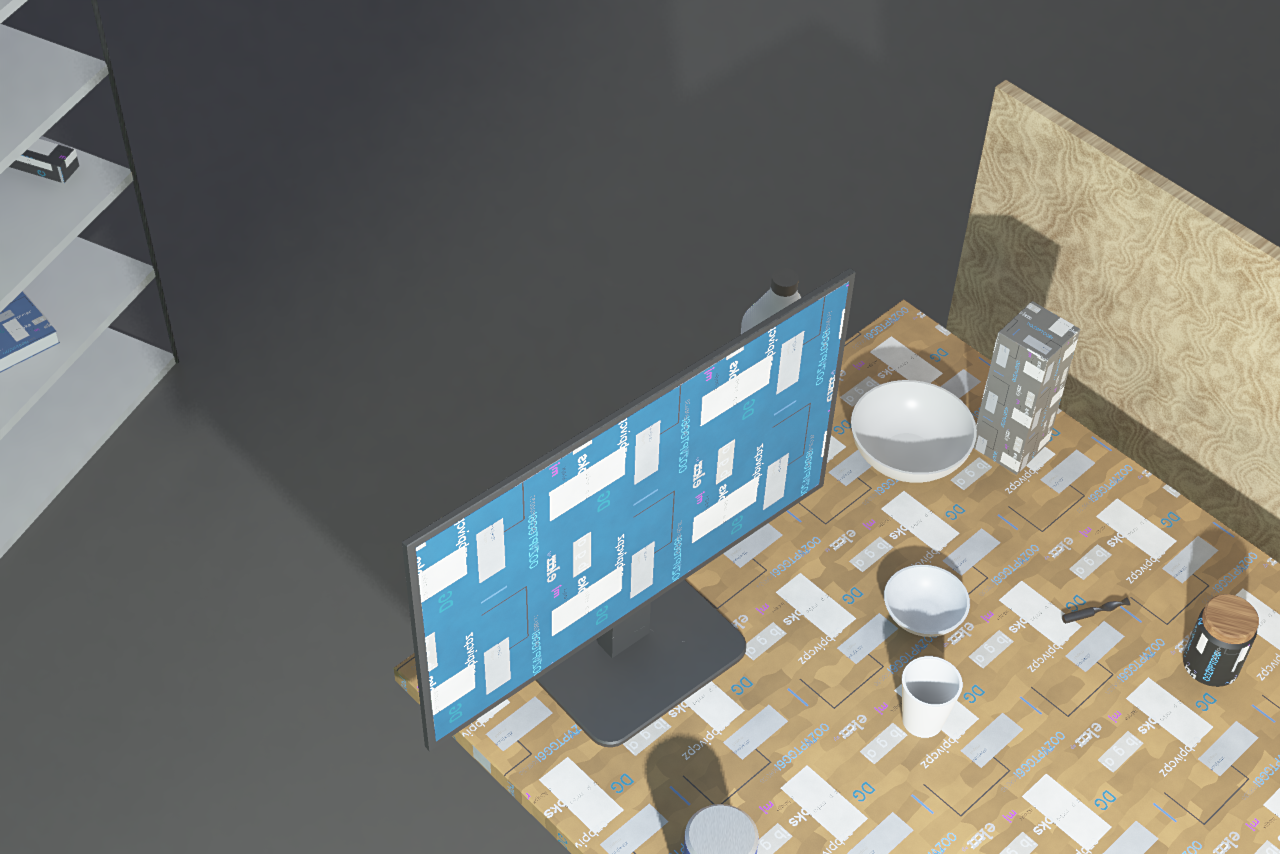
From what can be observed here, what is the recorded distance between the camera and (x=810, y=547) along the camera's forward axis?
2.312 metres

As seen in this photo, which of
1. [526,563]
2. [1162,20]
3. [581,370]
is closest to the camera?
[526,563]

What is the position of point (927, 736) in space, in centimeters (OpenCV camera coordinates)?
(31.7, 34.2, 214.0)

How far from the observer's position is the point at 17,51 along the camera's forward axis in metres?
2.960

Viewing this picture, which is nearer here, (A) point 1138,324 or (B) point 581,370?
(A) point 1138,324

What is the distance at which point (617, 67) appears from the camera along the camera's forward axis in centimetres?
402.4

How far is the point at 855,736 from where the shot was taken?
2141 mm

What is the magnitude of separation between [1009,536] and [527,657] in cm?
64.6

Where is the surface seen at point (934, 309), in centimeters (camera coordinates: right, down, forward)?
(54.4, -21.7, 358.4)

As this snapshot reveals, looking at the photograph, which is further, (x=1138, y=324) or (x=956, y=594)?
(x=1138, y=324)

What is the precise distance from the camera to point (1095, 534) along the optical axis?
2.335 metres

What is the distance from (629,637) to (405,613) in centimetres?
99.1

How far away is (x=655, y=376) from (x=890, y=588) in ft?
4.170

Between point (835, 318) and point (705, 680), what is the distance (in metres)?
0.443

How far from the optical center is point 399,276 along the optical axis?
3.607m

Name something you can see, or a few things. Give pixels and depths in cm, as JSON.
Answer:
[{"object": "jar", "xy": [1221, 640], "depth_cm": 213.0}, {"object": "bowl", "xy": [913, 430], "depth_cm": 243.1}]

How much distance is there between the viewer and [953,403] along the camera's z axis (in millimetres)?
2411

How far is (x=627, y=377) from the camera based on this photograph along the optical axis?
345.4cm
